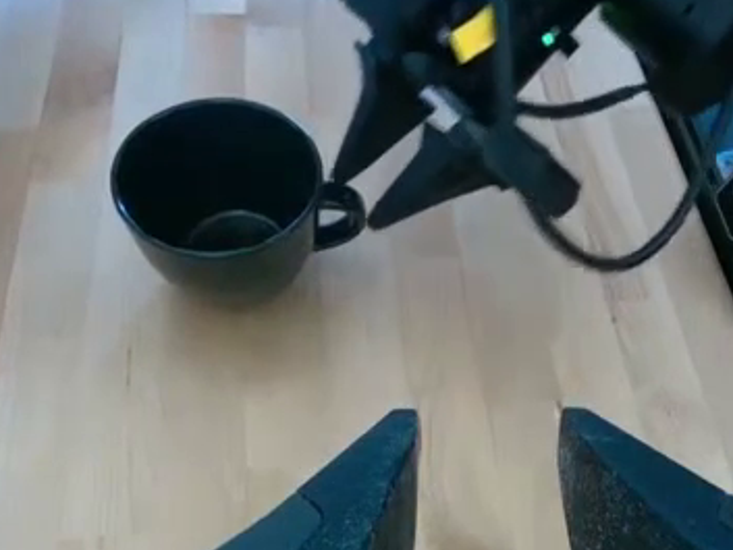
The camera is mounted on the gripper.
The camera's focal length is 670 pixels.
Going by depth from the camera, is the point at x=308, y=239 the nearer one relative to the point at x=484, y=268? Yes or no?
Yes.

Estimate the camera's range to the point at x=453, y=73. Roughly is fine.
33cm.

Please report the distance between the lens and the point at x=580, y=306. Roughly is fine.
44cm.

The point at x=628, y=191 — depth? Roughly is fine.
50cm.

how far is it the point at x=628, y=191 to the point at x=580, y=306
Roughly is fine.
11cm.

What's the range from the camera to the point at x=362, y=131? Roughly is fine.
39cm.

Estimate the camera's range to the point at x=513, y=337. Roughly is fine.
42cm.

